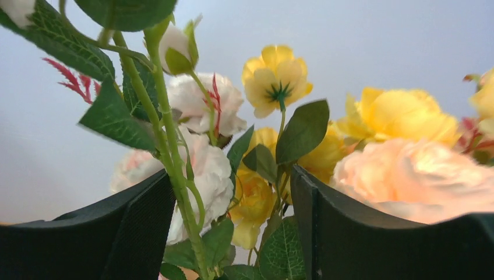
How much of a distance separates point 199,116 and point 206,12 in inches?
8.76

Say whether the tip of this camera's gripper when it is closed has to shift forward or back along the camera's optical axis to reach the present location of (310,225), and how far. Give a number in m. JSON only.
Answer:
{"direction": "back", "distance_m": 0.047}

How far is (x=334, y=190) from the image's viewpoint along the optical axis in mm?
101

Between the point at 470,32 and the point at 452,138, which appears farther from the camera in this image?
the point at 470,32

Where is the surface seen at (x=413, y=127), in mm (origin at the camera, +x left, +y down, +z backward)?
(-75, -5, -111)

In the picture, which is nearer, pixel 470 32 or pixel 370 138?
pixel 370 138

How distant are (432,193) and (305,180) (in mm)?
47

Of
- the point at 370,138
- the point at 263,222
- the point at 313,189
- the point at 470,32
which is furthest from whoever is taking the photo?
the point at 470,32

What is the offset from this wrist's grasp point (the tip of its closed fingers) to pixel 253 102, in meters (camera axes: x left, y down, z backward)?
(-0.013, -0.048, -0.049)

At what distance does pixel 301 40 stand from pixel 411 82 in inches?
6.39

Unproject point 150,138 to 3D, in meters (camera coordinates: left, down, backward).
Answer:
(0.040, 0.000, -0.107)

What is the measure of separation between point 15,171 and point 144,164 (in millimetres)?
532

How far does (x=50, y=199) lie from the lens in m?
0.514

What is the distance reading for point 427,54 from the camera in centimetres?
32.5

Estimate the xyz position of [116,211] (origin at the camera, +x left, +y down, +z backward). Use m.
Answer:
(0.040, 0.023, -0.078)

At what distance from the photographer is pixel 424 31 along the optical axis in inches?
12.33

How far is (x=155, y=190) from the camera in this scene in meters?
0.108

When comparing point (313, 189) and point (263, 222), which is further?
point (263, 222)

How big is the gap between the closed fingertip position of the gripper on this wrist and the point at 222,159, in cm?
1.1

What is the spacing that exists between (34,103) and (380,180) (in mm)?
526

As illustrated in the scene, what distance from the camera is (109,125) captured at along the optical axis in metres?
0.096

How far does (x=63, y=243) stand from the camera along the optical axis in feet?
0.174

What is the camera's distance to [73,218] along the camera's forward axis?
2.79 inches

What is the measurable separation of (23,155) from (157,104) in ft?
1.729

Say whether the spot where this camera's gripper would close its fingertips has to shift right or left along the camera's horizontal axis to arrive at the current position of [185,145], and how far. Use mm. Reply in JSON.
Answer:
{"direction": "left", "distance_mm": 26}

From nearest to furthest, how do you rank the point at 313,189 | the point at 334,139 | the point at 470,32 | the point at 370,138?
the point at 313,189 < the point at 370,138 < the point at 334,139 < the point at 470,32

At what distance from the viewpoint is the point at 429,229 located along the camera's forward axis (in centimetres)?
4.1
